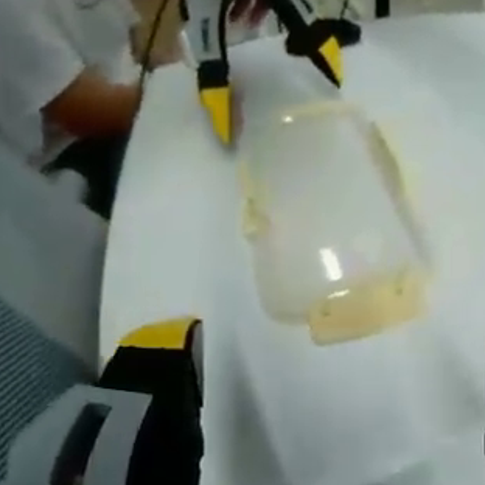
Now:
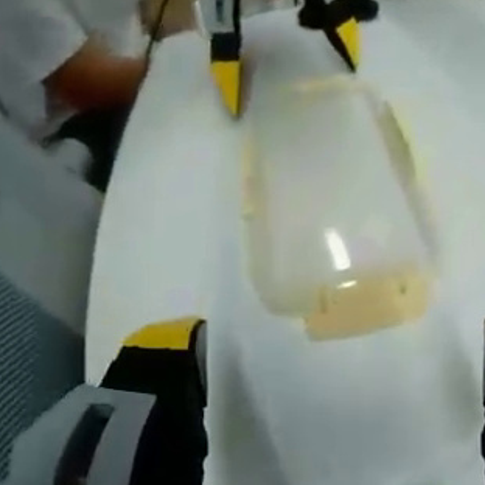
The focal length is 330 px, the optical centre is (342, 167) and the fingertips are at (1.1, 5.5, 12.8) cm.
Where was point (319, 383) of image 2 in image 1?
[324, 384]
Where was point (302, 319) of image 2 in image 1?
[306, 326]
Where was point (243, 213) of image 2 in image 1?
[244, 233]
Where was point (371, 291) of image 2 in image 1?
[368, 295]
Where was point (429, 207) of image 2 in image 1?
[419, 218]
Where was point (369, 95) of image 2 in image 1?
[356, 116]
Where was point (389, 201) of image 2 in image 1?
[379, 214]
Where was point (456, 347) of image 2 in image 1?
[452, 345]
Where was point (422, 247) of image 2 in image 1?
[414, 255]
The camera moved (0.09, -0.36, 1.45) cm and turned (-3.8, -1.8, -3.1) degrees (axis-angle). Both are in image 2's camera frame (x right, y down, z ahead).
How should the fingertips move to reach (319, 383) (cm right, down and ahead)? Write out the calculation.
Match in image 1: (324, 384)
Lens distortion: large, but it mostly cancels out here
Corrected for the turn = (324, 384) rotated by (3.8, 1.8, 3.1) degrees = (324, 353)
Shift in y = 353 - 383 = -30 px
Pixels from centre = 353 - 167 = 186 px
Depth = (focal length * move down - pixels from centre * move ahead) / shift = (330 * (-0.36) - 186 * 1.45) / (-30) = (-118.8 - 269.7) / (-30) = -388.5 / (-30) = 12.9 cm
Right of the camera: about -1.1 cm
Down from the camera: about 9.9 cm
From the fingertips = (right, down, depth) - fingertips = (-1.1, 9.9, 12.9) - (1.1, 5.5, 12.8) = (-2.2, 4.4, 0.1) cm
Between the fingers? no
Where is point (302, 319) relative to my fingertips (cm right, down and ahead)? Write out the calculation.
Match in image 1: (306, 326)
Lens distortion: too large to triangulate
Estimated depth: about 16.3 cm
Right of the camera: about -2.2 cm
Down from the camera: about 8.1 cm
From the fingertips = (right, down, depth) - fingertips = (-2.2, 8.1, 16.3) - (1.1, 5.5, 12.8) = (-3.3, 2.6, 3.5) cm
Between the fingers? no
